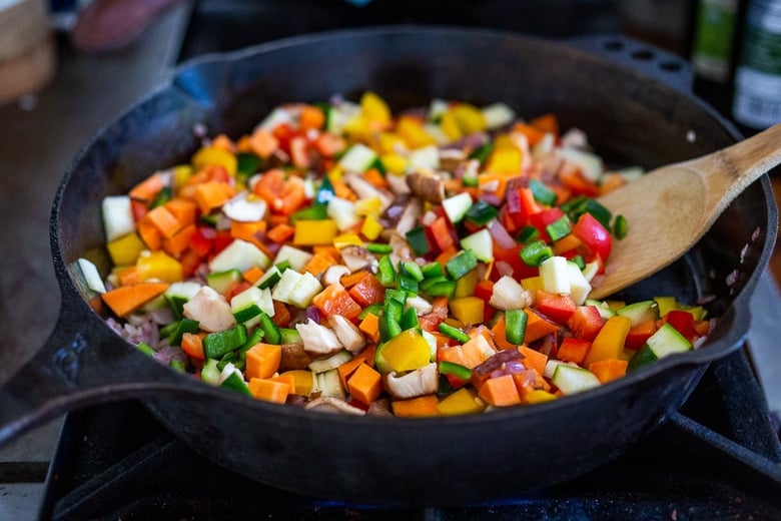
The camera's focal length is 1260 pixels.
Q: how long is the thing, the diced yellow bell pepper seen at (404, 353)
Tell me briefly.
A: Looks like 0.021 m.
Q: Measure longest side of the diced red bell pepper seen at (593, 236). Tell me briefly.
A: About 0.021 m.
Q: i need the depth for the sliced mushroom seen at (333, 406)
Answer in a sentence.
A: Its depth is about 0.469 m.
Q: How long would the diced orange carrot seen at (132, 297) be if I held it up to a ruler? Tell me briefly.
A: 0.027 m, roughly.
